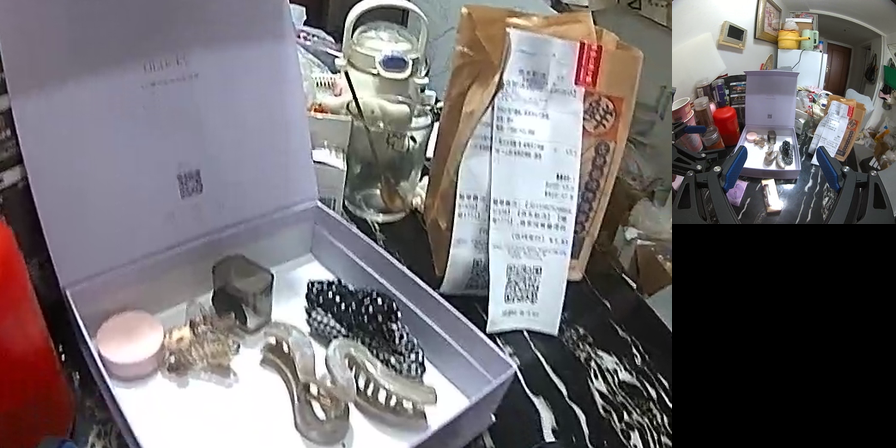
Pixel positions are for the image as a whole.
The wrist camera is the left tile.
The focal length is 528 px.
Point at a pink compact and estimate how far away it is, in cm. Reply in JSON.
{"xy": [129, 344], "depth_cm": 35.4}
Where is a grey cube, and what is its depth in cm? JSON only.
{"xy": [242, 285], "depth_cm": 37.6}
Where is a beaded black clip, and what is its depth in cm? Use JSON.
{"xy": [366, 322], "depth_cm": 36.2}
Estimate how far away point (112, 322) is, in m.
0.367
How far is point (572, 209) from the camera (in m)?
0.384
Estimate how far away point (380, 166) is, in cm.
52.8
